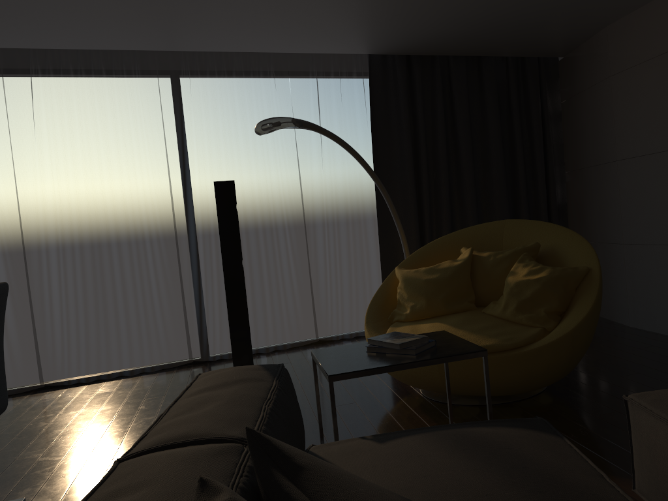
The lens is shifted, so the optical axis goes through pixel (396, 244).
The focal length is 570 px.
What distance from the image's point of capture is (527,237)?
3840 millimetres

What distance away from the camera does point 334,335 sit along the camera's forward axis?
17.4ft

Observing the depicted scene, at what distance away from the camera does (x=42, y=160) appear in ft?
14.4

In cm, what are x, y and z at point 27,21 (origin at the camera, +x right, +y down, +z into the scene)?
(-228, -138, 355)

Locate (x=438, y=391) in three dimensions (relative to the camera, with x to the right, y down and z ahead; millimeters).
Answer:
(235, 830, 3257)

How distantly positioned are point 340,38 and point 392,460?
143 inches

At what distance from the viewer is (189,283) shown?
4.87m

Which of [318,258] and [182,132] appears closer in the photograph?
[182,132]

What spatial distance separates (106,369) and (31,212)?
1.36 m

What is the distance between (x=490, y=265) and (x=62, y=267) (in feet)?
10.9

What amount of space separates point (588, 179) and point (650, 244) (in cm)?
104

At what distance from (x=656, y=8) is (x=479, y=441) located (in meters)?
3.81

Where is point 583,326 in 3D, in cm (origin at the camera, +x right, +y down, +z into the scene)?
(97, 43, 299)

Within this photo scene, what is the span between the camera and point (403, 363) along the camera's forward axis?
205 cm

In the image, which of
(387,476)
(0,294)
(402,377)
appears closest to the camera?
(387,476)

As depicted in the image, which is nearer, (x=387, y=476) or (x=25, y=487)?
(x=387, y=476)

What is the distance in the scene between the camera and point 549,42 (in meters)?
5.05

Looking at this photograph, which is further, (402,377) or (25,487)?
(402,377)

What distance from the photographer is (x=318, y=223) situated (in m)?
5.26

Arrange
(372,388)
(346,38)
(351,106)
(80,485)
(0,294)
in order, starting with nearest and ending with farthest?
(0,294), (80,485), (372,388), (346,38), (351,106)

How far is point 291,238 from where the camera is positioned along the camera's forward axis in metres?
5.19

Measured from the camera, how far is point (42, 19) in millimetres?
3528

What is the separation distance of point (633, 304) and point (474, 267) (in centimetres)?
182
